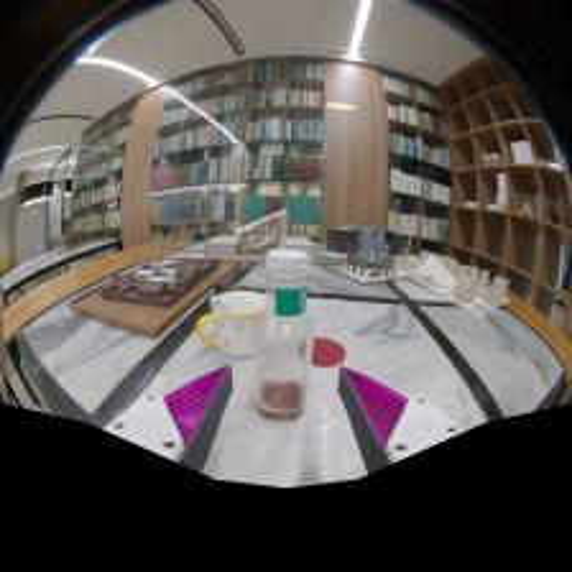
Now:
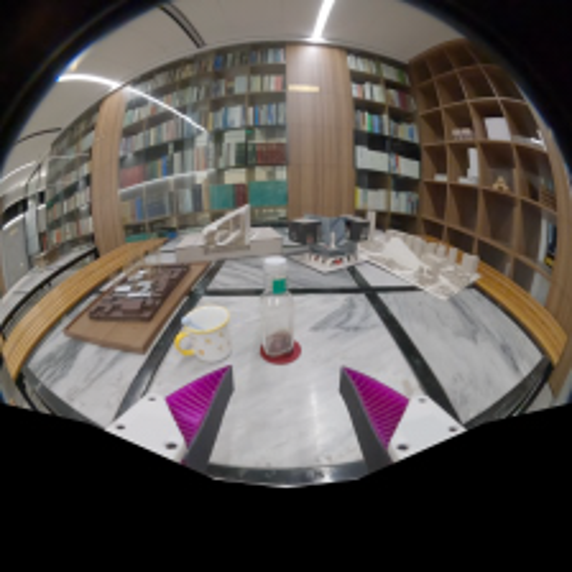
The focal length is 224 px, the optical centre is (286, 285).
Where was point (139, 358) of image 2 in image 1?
[148, 343]
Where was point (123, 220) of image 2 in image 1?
[152, 220]
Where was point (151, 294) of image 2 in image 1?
[175, 281]
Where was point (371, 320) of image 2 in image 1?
[416, 329]
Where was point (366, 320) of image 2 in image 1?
[411, 329]
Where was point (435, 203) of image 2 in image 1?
[464, 230]
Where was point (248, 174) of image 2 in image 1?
[283, 189]
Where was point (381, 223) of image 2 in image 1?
[412, 249]
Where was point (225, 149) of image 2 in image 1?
[262, 160]
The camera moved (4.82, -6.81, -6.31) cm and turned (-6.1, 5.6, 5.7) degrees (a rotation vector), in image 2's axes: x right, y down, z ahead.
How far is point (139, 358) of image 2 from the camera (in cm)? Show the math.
Match in image 1: (148, 343)
Lens distortion: too large to triangulate
Depth by eye ~ 42.1 cm
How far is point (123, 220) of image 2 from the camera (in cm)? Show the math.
Match in image 1: (152, 220)
Lens distortion: too large to triangulate
Depth by eye ~ 236.8 cm
